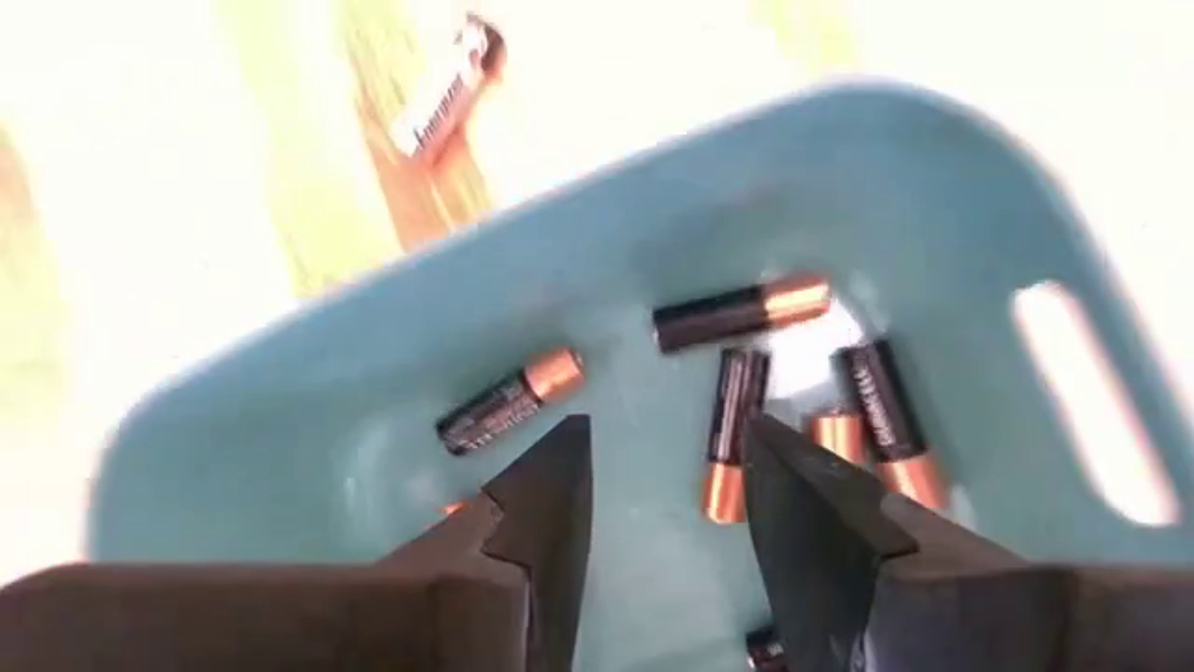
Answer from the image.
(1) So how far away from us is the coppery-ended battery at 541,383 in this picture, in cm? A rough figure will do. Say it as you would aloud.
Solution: Seventeen centimetres.
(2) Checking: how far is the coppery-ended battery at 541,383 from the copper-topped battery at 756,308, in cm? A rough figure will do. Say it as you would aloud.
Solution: Six centimetres.
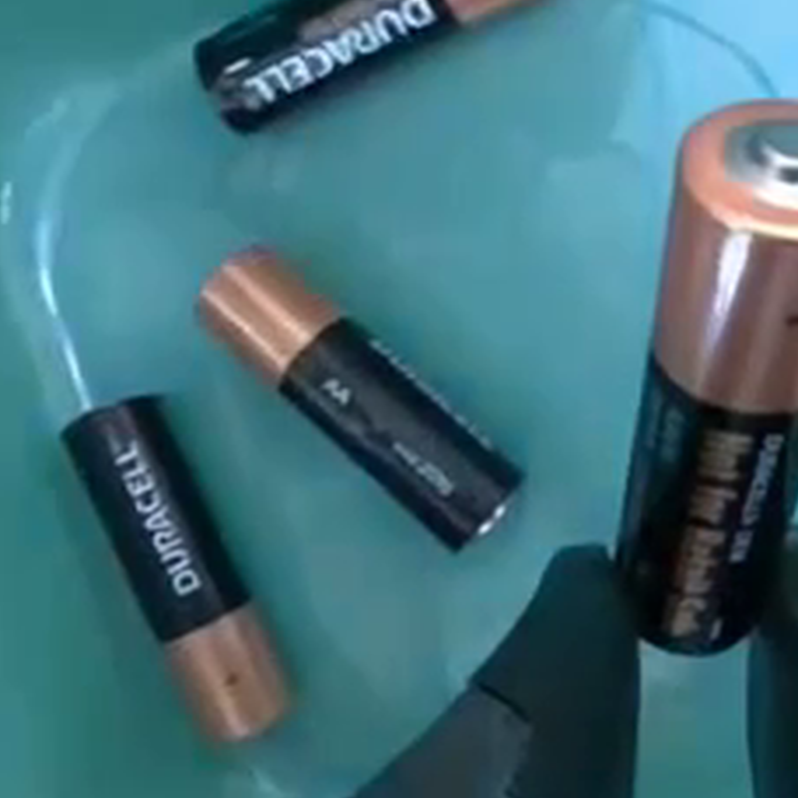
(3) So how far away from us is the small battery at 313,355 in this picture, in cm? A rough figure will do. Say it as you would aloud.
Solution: Fifteen centimetres.
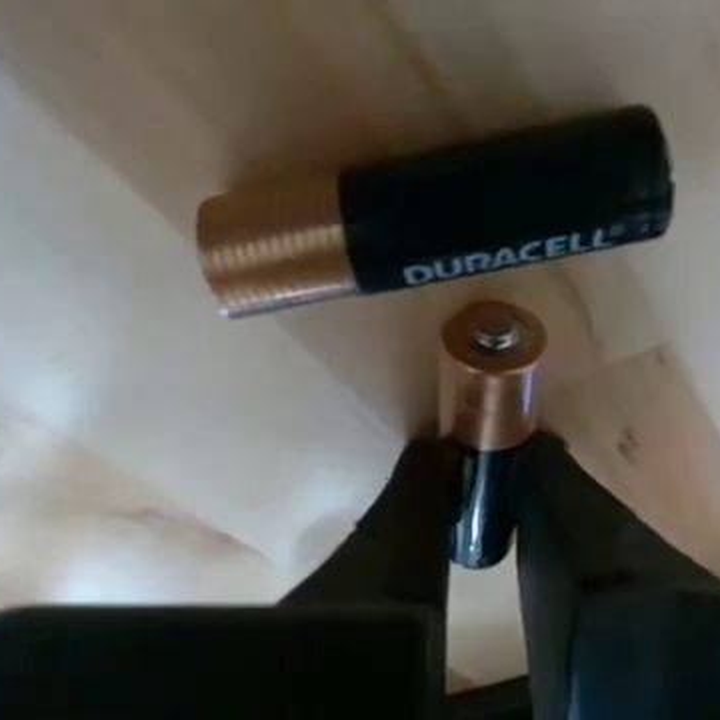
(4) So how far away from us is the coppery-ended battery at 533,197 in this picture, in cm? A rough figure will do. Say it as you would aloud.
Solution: Six centimetres.
